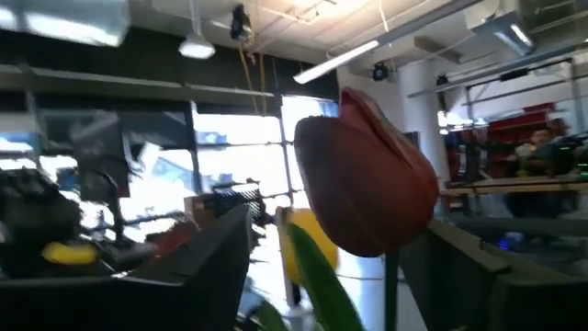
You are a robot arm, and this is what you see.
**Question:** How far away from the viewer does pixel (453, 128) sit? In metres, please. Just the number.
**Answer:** 5.15

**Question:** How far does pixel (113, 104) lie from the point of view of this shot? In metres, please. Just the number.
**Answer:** 3.34

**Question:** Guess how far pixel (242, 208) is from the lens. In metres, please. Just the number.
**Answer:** 0.10

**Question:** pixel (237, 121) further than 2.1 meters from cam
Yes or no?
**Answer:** Yes

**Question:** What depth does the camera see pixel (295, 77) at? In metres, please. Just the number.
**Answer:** 5.10

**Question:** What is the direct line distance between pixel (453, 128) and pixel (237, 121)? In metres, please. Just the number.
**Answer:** 3.65

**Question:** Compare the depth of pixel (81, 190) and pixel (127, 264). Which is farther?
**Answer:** pixel (81, 190)

